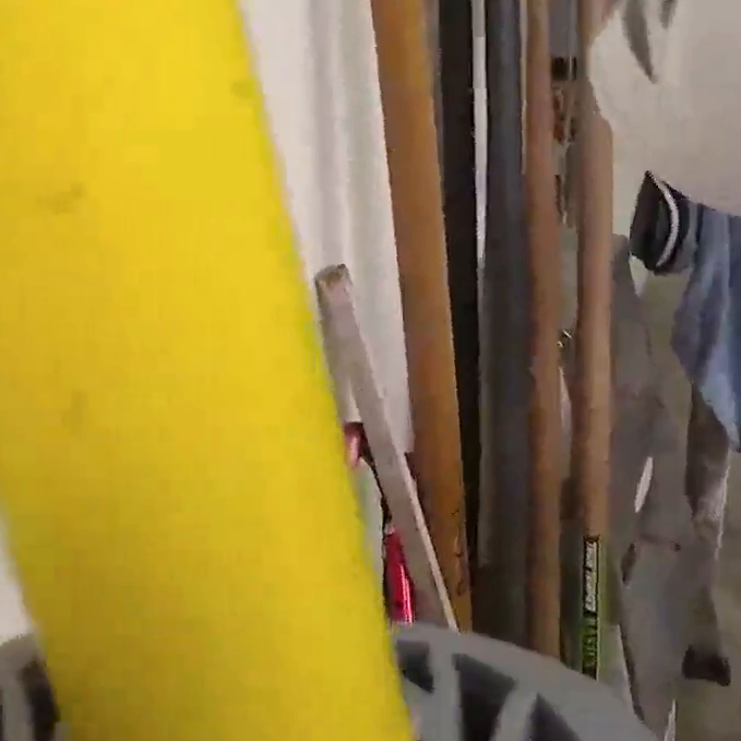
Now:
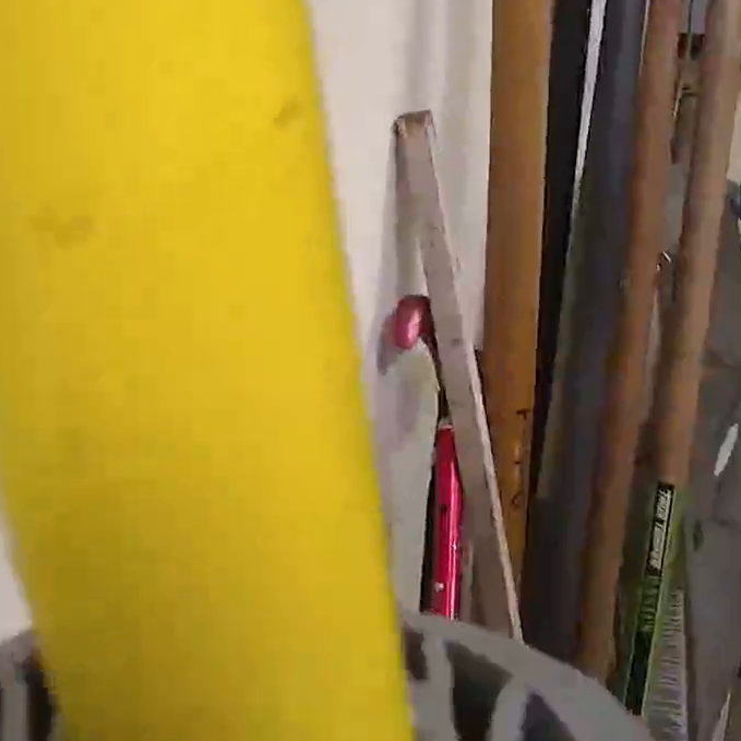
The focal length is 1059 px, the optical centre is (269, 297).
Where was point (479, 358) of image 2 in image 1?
[412, 463]
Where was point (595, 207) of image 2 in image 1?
[498, 306]
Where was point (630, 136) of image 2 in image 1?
[521, 235]
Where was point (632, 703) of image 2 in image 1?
hidden
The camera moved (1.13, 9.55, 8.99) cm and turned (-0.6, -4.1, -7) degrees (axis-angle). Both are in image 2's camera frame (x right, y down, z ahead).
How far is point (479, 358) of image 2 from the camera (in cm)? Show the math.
Match in image 1: (412, 463)
Lens distortion: small
Without the rotation = (412, 463) rotated by (0.6, 4.1, 7) degrees = (469, 475)
Shift in y = 475 - 358 = 117 px
Pixels from centre = 475 - 297 = 178 px
Depth = (focal length * move down - pixels from centre * move ahead) / shift = (1059 * 9.55 - 178 * 8.99) / 117 = (10113.45 - 1600.22) / 117 = 8513.23 / 117 = 72.8 cm
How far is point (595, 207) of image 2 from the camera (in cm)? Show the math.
Match in image 1: (498, 306)
Lens distortion: small
Without the rotation = (498, 306) rotated by (0.6, 4.1, 7) degrees = (576, 328)
Shift in y = 328 - 207 = 121 px
Pixels from centre = 328 - 297 = 31 px
Depth = (focal length * move down - pixels from centre * move ahead) / shift = (1059 * 9.55 - 31 * 8.99) / 121 = (10113.45 - 278.69) / 121 = 9834.76 / 121 = 81.3 cm
